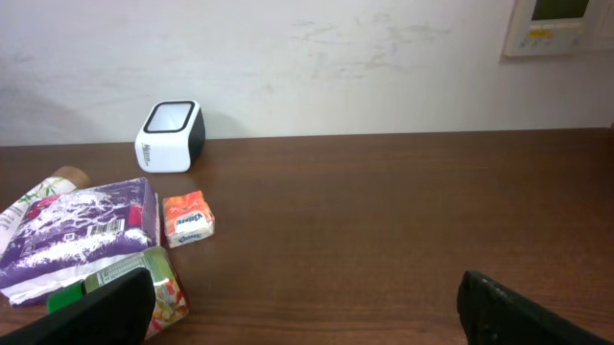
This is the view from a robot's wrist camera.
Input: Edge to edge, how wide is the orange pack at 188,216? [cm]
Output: Around 5.2 cm.
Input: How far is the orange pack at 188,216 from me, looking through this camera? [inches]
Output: Around 14.5 in.
